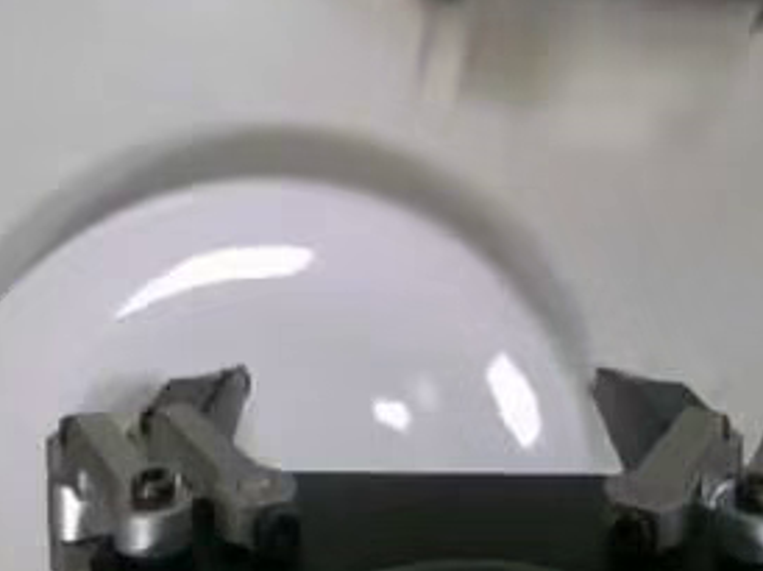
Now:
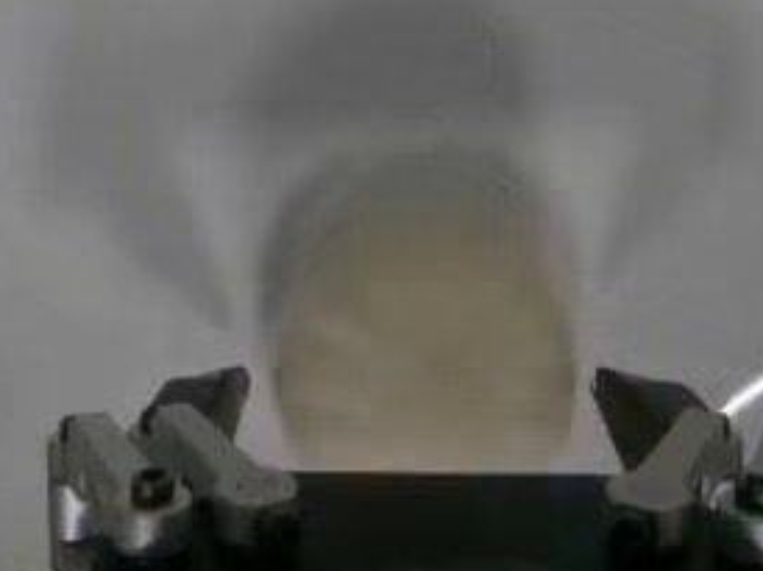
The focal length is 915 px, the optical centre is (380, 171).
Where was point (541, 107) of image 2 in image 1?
hidden
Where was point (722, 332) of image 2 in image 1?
out of view
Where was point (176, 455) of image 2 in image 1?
on the gripper
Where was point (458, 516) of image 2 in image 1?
on the gripper
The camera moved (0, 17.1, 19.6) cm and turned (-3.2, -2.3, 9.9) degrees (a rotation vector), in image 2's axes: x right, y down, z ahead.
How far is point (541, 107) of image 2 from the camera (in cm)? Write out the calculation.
Same point in image 1: hidden, so can't triangulate
Estimated depth ≈ 25.5 cm
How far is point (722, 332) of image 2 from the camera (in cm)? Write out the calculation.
Same point in image 1: out of view, so can't triangulate
Estimated depth ≈ 26.5 cm
